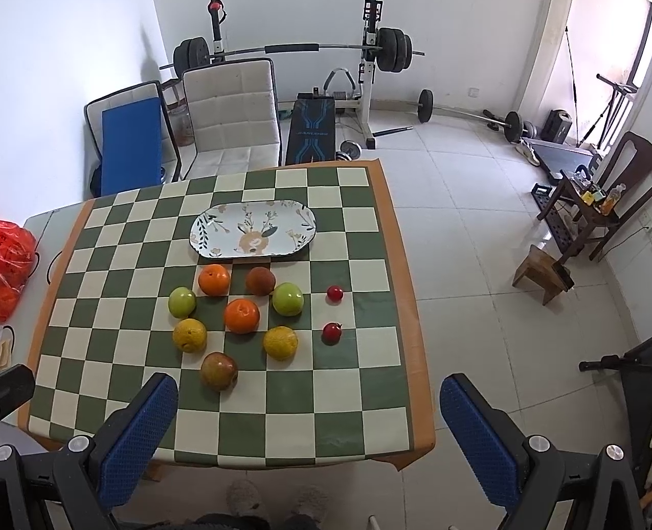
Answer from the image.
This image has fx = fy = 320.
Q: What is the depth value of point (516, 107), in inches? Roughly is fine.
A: 91 in
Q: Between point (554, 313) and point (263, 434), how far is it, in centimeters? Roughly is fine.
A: 167 cm
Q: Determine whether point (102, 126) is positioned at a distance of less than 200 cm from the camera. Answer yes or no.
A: yes
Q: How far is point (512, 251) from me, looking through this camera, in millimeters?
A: 1631 mm
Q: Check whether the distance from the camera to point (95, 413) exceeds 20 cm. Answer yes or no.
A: yes
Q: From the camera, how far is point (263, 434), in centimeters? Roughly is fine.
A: 45 cm
